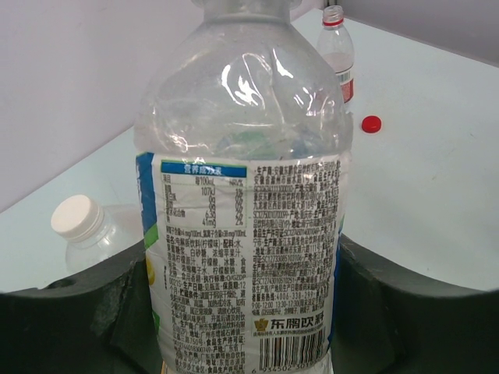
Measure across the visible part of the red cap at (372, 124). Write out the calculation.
Physical size ≈ 3.4 cm
Opposite edges: (362, 124), (381, 124)
Apparent size = 381 - 362 = 19 px
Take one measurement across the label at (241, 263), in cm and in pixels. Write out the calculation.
Physical size ≈ 5.4 cm
Opposite edges: (147, 263), (335, 263)
Apparent size = 335 - 147 = 188 px
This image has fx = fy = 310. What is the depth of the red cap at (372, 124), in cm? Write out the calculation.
Depth = focal length * physical size / apparent size = 310 * 3.4 / 19 = 55.5 cm
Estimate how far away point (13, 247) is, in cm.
58.1
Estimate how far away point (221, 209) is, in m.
0.08
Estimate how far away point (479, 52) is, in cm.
60.5
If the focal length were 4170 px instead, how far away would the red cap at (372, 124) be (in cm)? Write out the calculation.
Depth = focal length * physical size / apparent size = 4170 * 3.4 / 19 = 746.2 cm
